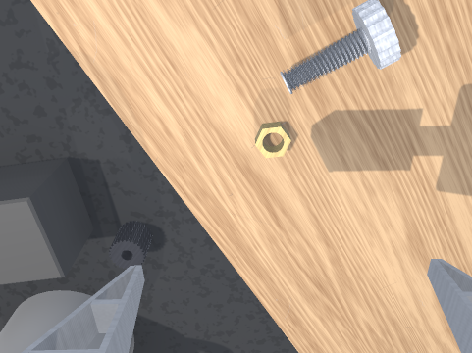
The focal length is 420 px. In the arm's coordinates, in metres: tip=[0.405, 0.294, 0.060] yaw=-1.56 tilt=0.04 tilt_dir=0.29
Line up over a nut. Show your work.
Nut: pixel (273, 149)
Spot straight below the gripper: (269, 132)
Error right in the image ≈ 0.002 m
Error up in the image ≈ -0.011 m
Image right, in the arm's axes = (cos(yaw), sin(yaw)) = (cos(-1.56), sin(-1.56)) = (0.011, -1.000)
Image up, in the arm's axes = (-sin(yaw), cos(yaw)) = (1.000, 0.011)
Move = error right · image right + error up · image up = 0.002 · (0.011, -1.000) + (-0.011) · (1.000, 0.011) = (-0.011, -0.002) m
Target = tip + move = (0.405, 0.294) + (-0.011, -0.002) = (0.394, 0.292) m
Distance to move = √((-0.011)² + (-0.002)²) = 0.011 m
Lined up before moving (within 0.02 m)? 0.011 < 0.02, so yes
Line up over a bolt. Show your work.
Bolt: pixel (362, 41)
Spot straight below the gripper: (269, 132)
Error right in the image ≈ 0.038 m
Error up in the image ≈ 0.046 m
Image right, in the arm's axes = (cos(yaw), sin(yaw)) = (cos(-1.56), sin(-1.56)) = (0.011, -1.000)
Image up, in the arm's axes = (-sin(yaw), cos(yaw)) = (1.000, 0.011)
Move = error right · image right + error up · image up = 0.038 · (0.011, -1.000) + 0.046 · (1.000, 0.011) = (0.046, -0.037) m
Target = tip + move = (0.405, 0.294) + (0.046, -0.037) = (0.451, 0.257) m
Distance to move = √(0.046² + (-0.037)²) = 0.059 m
Lined up before moving (within 0.02 m)? 0.059 ≥ 0.02, so no
